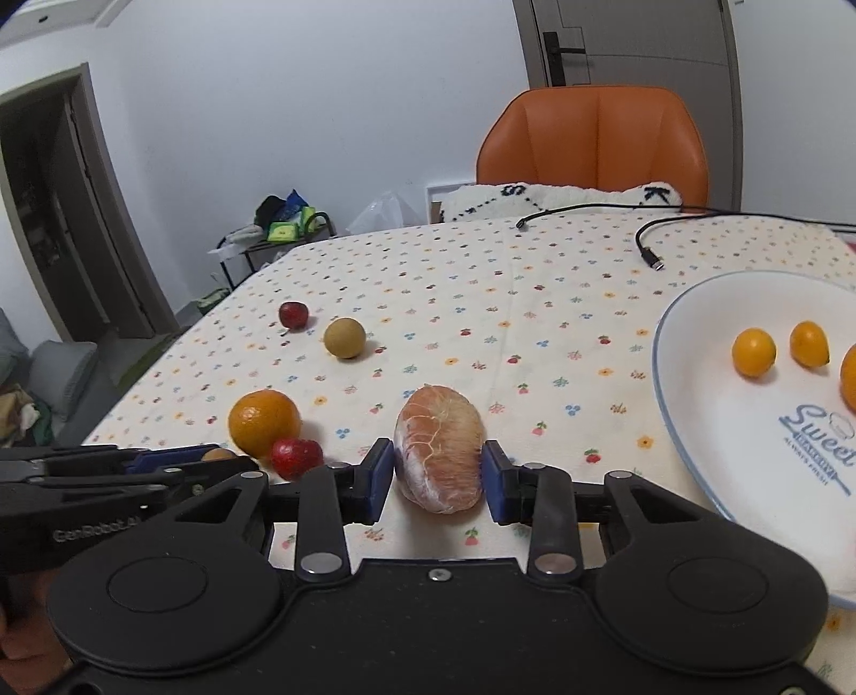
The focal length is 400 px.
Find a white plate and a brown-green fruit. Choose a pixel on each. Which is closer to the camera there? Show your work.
White plate: at (768, 447), depth ≈ 12.7 cm
Brown-green fruit: at (343, 336), depth ≈ 24.7 cm
Compare the depths: 12.7 < 24.7
Closer: white plate
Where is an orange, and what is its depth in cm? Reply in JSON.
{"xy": [266, 416], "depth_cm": 17.8}
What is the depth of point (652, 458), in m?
0.15
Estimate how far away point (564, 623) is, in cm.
4.3
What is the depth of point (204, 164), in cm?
172.8
